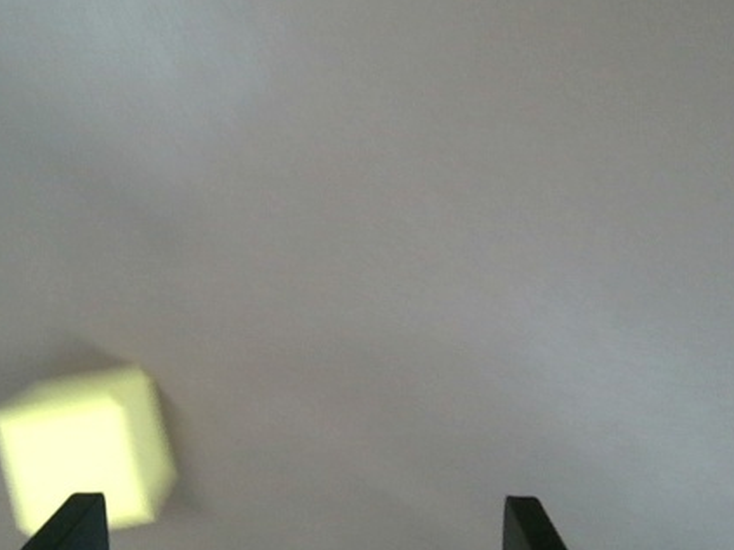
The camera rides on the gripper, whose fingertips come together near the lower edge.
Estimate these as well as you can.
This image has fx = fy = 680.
Prompt: What is the projected distance from the fingertips to the yellow block @ (80, 450) along the approach direction in millimeters?
Response: 160 mm

Prompt: By how much, and which way, is the yellow block @ (80, 450) off to the side of the gripper in millimeters?
Response: left: 120 mm

